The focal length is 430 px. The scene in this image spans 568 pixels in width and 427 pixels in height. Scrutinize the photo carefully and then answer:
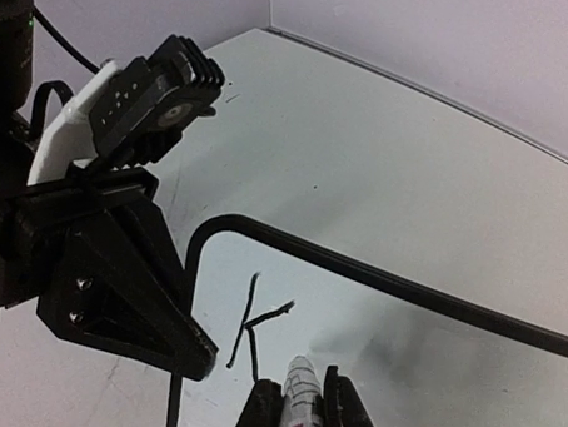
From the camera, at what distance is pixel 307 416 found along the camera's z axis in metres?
0.081

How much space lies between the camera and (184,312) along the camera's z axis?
0.562ft

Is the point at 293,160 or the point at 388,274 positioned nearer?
the point at 388,274

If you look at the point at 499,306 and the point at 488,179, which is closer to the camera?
the point at 499,306

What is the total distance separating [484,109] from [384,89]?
15.0 cm

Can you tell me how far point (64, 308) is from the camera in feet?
0.567

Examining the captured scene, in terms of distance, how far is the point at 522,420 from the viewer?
12.1cm

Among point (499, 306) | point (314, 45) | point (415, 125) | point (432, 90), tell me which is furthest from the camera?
point (314, 45)

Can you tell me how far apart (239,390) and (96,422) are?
19.2 centimetres

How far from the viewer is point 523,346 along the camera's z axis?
0.378 feet

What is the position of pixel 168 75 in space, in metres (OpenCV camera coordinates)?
(-0.040, -0.047, 0.140)

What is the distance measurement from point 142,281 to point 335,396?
106 mm

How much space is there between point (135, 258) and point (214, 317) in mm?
41

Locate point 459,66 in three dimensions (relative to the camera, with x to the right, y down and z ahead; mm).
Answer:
(250, -206, 553)

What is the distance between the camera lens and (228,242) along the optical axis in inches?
6.05

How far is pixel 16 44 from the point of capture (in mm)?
171

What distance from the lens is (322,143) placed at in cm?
50.2

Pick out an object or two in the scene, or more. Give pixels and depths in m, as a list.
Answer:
- marker (299, 395): 0.092 m
- whiteboard (472, 405): 0.127 m
